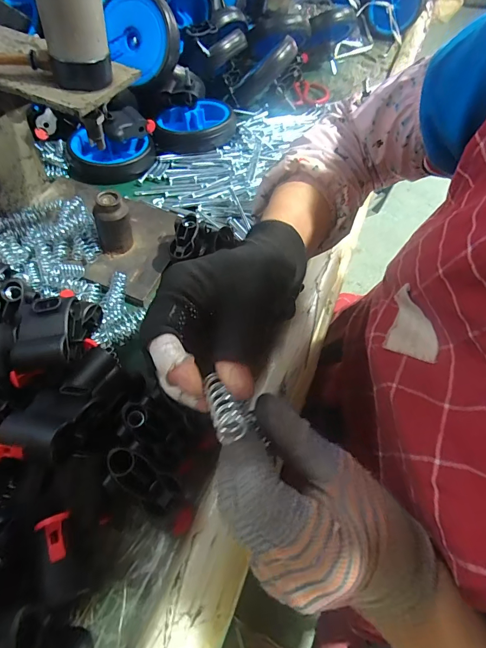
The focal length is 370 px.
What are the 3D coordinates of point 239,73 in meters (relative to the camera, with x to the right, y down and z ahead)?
(-0.009, -0.493, 0.652)

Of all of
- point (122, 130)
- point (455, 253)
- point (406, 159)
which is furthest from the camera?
point (122, 130)

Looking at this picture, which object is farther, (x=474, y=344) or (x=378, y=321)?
(x=378, y=321)

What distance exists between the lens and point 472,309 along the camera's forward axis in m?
0.218

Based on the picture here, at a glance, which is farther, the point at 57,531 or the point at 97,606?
the point at 97,606

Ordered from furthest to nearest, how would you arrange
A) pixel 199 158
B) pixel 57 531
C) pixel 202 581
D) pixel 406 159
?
pixel 199 158 > pixel 406 159 > pixel 202 581 > pixel 57 531

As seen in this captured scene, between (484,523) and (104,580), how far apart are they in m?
0.250

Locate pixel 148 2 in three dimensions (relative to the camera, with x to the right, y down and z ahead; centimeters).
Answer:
(-13.3, -45.2, 44.7)

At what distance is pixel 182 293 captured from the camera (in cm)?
21.5

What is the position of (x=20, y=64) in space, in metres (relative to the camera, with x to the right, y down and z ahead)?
(-0.180, -0.212, 0.258)

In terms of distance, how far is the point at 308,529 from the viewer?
17.5 cm

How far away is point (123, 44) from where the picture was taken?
49.1cm

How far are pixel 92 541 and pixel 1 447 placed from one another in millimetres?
102

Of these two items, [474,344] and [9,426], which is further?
[9,426]

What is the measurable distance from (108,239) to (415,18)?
1.014 metres

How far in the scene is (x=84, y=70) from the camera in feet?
0.821

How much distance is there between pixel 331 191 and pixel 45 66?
10.01 inches

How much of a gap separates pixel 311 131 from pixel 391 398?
0.791ft

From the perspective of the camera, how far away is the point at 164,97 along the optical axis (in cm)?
50.6

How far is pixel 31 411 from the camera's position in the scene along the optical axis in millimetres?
264

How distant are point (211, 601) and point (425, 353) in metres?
0.221

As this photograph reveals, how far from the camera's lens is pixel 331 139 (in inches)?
12.55

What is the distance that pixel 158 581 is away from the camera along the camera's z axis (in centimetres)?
28.5
